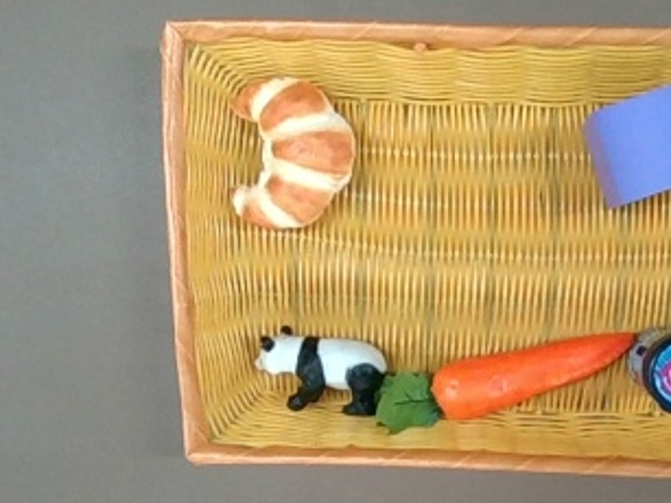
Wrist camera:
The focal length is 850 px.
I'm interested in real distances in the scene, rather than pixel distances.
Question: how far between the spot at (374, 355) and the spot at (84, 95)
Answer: Approximately 11 inches

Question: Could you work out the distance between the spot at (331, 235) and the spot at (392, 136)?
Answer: Approximately 3 inches

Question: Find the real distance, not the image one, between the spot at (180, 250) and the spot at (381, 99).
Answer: Approximately 7 inches

